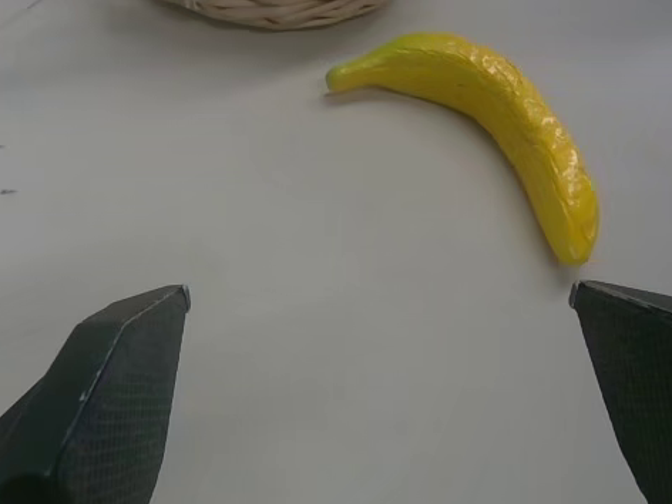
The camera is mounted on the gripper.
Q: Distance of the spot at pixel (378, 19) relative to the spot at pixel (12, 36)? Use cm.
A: Somewhere around 20.5 cm.
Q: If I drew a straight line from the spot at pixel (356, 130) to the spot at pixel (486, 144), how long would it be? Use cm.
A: It's about 6.7 cm.
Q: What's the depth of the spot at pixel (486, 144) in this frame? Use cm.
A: Around 29.0 cm.
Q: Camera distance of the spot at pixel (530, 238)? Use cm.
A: It's 26.0 cm away.
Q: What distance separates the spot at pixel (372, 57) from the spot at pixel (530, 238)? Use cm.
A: roughly 11.8 cm
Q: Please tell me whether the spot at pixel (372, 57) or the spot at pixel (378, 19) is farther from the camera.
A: The spot at pixel (378, 19) sits farther back.
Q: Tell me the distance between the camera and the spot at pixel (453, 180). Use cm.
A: I'd say 27.3 cm.
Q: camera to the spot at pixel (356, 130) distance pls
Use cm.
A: About 28.5 cm from the camera.
